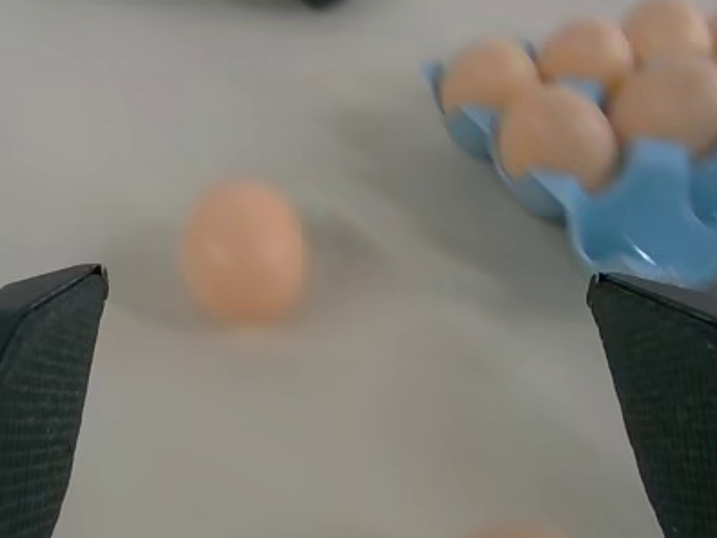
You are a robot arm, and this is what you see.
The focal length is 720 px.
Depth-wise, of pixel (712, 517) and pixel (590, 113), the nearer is pixel (712, 517).
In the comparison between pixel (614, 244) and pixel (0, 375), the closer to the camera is pixel (0, 375).
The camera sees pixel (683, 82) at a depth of 26.8 centimeters.
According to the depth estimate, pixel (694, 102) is 26.4 centimeters from the camera.
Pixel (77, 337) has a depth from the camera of 8.9 centimeters.
